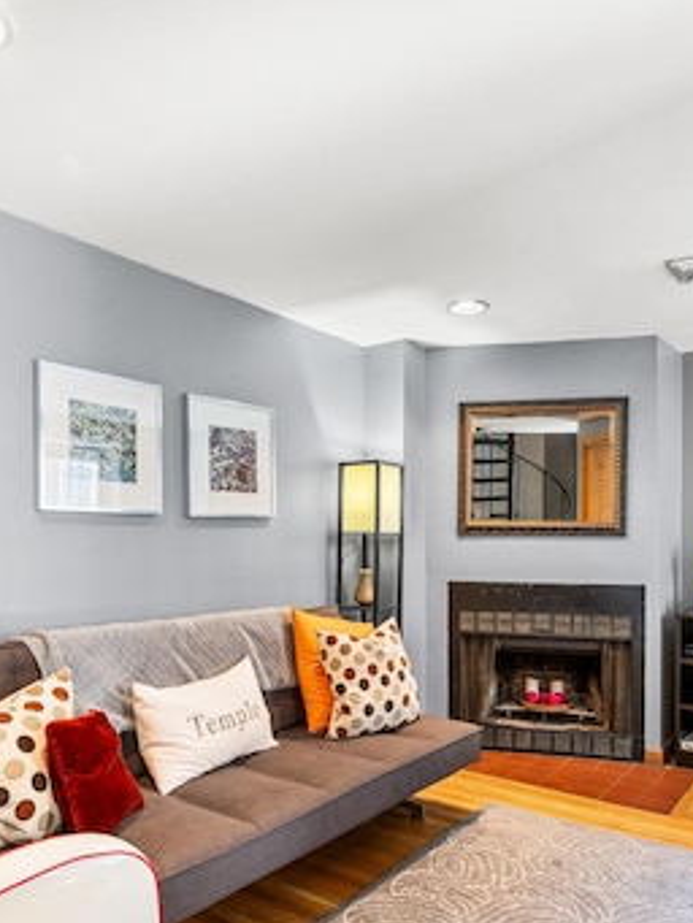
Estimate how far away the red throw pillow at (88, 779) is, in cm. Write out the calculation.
Edge pixels: (76, 714), (112, 834)
Physical span ~ 34.1 cm
Span in the image = sqrt((112 - 76)**2 + (834 - 714)**2) = 125 px
Focal length ~ 730 px
Depth = focal length * physical span / span in the image = 730 * 34.1 / 125 = 199.1 cm
